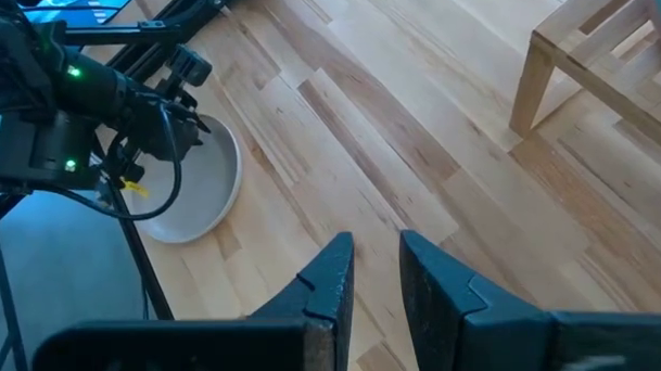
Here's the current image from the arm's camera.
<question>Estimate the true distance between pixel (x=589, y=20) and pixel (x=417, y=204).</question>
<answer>approximately 229mm</answer>
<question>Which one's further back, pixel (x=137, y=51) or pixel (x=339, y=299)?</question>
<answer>pixel (x=137, y=51)</answer>
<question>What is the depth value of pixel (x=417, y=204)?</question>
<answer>approximately 393mm</answer>
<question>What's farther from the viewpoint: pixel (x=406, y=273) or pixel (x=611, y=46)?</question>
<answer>pixel (x=611, y=46)</answer>
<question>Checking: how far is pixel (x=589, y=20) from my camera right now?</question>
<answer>approximately 214mm</answer>
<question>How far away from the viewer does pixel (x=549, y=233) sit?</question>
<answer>approximately 340mm</answer>
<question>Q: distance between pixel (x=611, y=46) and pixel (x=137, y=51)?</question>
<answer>approximately 655mm</answer>
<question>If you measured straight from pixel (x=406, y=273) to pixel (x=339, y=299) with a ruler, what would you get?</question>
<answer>approximately 36mm</answer>
